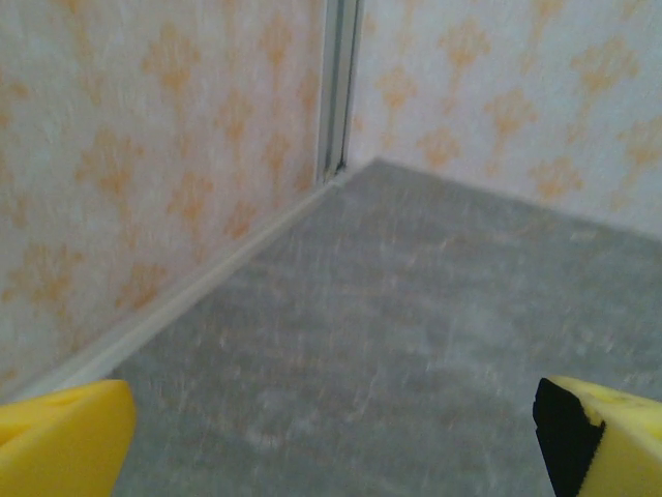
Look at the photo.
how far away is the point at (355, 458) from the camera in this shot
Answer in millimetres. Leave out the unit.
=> 231
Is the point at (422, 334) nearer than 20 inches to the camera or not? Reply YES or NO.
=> YES
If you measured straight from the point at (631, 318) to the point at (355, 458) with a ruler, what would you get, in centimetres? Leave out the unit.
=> 27.4
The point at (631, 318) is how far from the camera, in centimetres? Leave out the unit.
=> 34.3
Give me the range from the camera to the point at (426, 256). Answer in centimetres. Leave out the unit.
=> 39.5
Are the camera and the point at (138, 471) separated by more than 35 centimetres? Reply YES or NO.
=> NO
